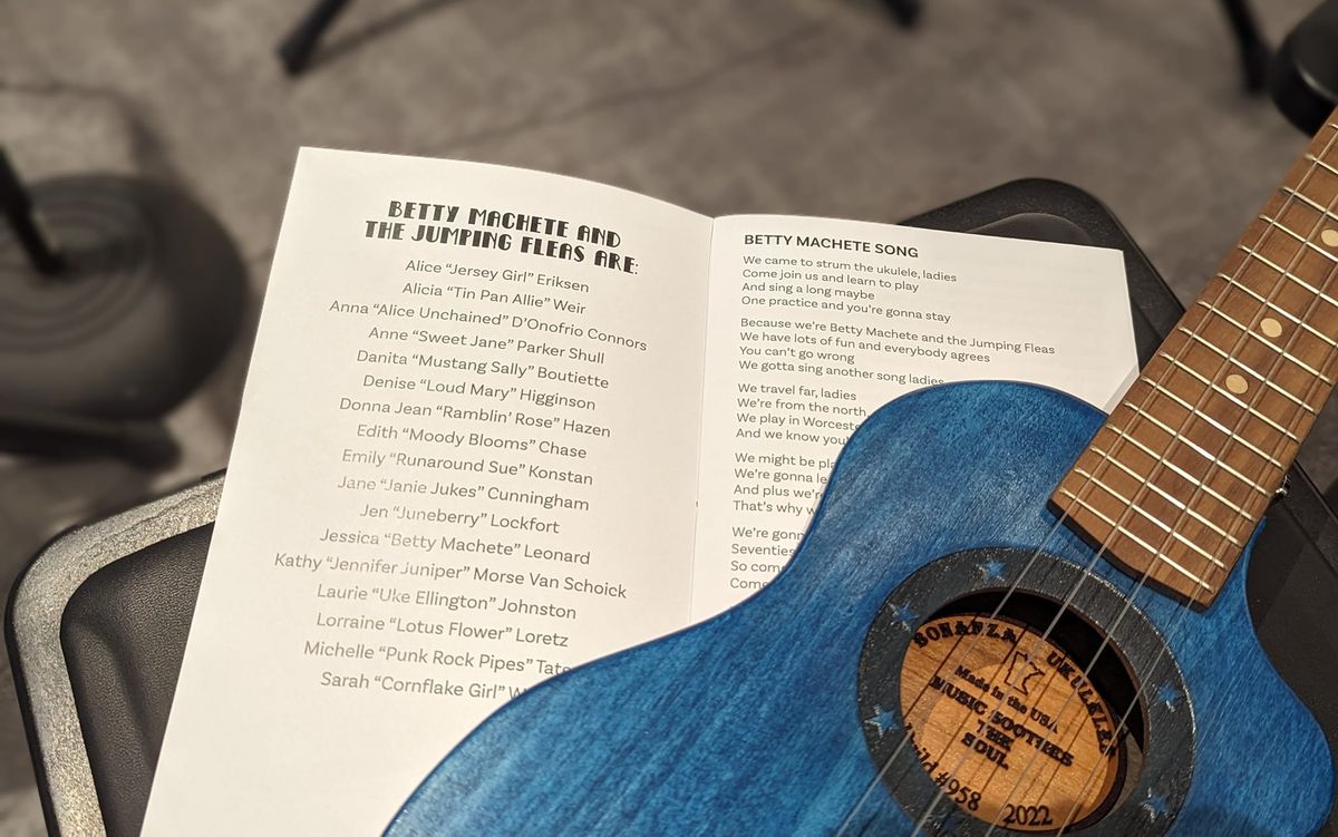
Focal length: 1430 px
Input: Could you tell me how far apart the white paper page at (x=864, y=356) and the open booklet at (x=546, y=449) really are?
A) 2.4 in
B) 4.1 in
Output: B
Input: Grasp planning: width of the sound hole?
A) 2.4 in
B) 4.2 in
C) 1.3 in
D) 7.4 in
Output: A
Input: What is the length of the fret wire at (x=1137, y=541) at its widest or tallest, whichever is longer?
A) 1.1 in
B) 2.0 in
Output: B
